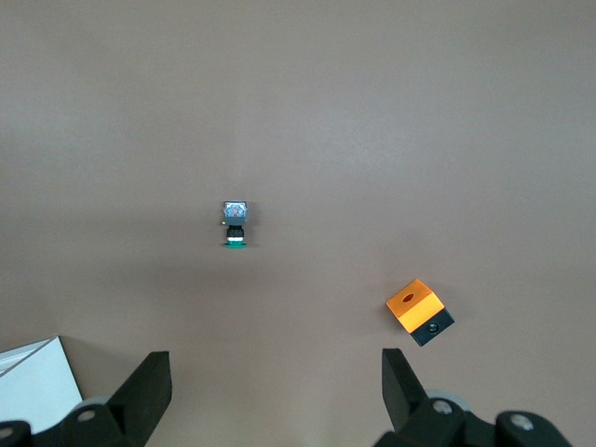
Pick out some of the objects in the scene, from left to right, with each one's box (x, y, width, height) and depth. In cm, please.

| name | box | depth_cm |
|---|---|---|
| small teal electronic component | [223, 201, 25, 49] | 58.7 |
| orange and black block | [386, 279, 68, 66] | 57.5 |

